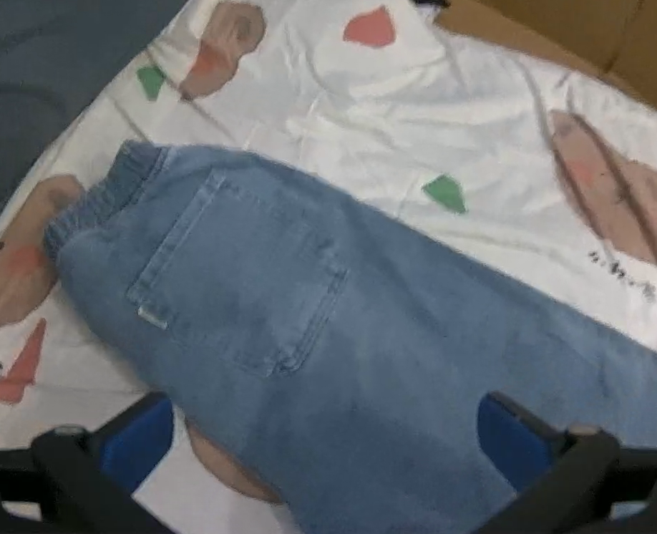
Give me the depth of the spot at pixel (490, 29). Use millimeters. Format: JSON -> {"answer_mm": 709}
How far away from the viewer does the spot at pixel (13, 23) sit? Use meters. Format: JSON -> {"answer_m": 0.42}
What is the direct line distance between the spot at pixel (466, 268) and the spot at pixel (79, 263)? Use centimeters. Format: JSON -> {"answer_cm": 35}
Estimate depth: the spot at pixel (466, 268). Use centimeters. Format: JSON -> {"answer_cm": 48}
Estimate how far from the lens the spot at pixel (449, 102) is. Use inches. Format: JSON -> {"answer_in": 24}
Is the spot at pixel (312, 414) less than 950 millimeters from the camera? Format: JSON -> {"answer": true}
